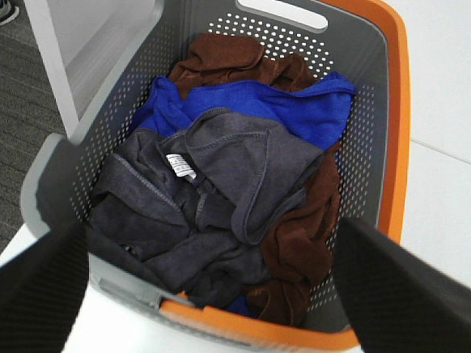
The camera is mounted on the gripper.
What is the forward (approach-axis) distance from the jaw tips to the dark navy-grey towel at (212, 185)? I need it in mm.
279 mm
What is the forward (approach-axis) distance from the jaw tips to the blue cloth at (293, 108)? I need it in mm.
386 mm
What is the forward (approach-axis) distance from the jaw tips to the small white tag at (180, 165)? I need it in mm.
268 mm
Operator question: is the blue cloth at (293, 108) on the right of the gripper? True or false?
true
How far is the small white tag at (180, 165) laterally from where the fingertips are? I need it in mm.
26 mm left
